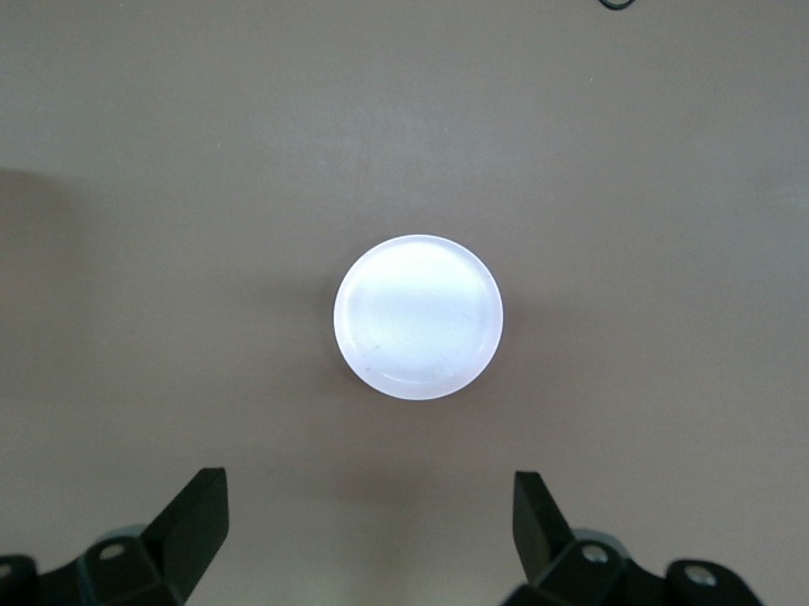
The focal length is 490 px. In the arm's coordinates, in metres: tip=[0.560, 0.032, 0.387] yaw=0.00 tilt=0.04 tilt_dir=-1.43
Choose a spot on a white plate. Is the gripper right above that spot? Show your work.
White plate: pixel (417, 316)
Where the gripper would land: (392, 304)
Offset right in the image ≈ 0.028 m
Offset up in the image ≈ -0.013 m
Image right, in the arm's axes = (cos(yaw), sin(yaw)) = (cos(0.00), sin(0.00)) = (1.000, 0.000)
Image up, in the arm's axes = (-sin(yaw), cos(yaw)) = (0.000, 1.000)
Move = offset right · image right + offset up · image up = 0.028 · (1.000, 0.000) + (-0.013) · (0.000, 1.000) = (0.028, -0.013) m
Goal = tip + move = (0.560, 0.032) + (0.028, -0.013) = (0.588, 0.019) m
Distance to move = √(0.028² + (-0.013)²) = 0.031 m
Lined up (within 0.02 m)? 0.031 ≥ 0.02, so no
